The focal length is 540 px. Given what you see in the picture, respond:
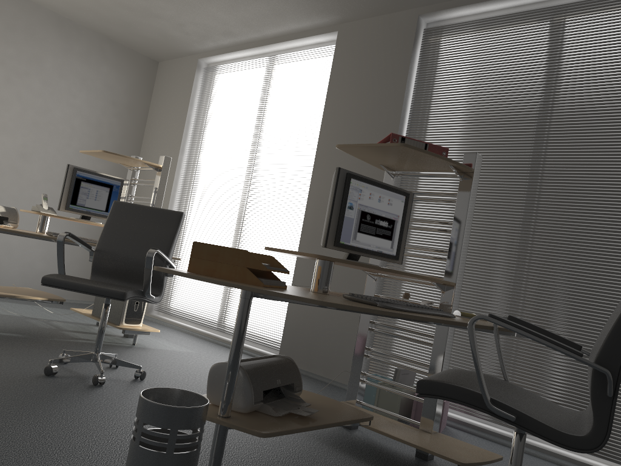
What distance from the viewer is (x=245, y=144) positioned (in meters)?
5.35

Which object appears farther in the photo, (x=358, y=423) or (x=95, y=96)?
(x=95, y=96)

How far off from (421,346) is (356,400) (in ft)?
3.19

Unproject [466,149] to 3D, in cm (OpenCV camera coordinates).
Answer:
(111, -59, 381)

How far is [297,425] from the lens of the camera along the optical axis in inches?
73.6

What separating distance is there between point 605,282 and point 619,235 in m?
0.28

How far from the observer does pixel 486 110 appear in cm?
377

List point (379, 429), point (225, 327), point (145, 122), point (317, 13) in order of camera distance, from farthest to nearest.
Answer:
1. point (145, 122)
2. point (225, 327)
3. point (317, 13)
4. point (379, 429)

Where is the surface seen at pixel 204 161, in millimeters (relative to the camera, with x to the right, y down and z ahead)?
(-1169, -794, 5939)

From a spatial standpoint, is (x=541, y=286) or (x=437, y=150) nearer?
(x=437, y=150)

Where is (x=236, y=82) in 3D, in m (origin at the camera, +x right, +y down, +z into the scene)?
(-0.77, -1.58, 5.65)

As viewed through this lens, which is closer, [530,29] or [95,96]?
[530,29]

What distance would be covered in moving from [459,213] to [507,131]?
47.5 inches

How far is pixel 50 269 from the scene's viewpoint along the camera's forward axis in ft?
19.0

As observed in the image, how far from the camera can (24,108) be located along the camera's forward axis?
546 centimetres

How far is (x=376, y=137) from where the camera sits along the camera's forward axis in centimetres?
425

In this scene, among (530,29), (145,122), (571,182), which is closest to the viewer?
(571,182)

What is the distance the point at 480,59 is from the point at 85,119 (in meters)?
4.25

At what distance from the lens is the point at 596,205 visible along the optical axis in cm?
321

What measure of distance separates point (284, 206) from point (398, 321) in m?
1.68

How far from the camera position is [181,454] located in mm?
1540

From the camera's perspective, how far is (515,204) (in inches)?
139

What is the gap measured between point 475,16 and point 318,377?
9.80 feet
